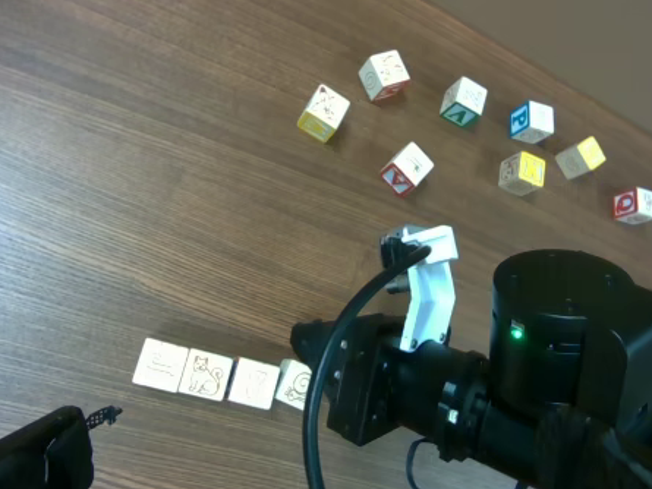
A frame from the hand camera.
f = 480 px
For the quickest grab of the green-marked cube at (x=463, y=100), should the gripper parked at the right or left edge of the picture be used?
right
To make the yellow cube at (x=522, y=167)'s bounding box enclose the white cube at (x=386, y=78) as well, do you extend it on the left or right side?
left
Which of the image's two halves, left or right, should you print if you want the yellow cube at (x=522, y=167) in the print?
right
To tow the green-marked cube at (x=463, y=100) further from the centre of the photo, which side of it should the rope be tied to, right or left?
right
